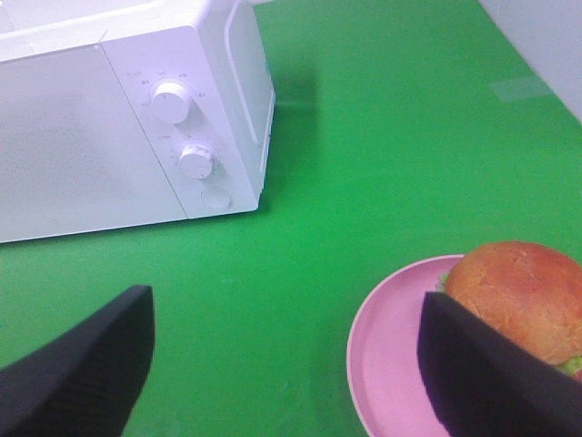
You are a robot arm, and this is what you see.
**Question:** What's the straight-line gap from fingertip to the burger located at column 517, row 295? Report lengths in cm. Digits only.
**Answer:** 24.1

